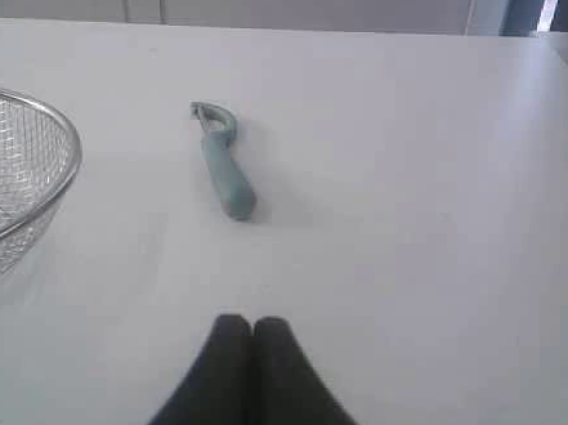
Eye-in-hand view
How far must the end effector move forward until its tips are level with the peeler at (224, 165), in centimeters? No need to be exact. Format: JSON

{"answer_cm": 33}

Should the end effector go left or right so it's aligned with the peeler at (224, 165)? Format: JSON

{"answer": "left"}

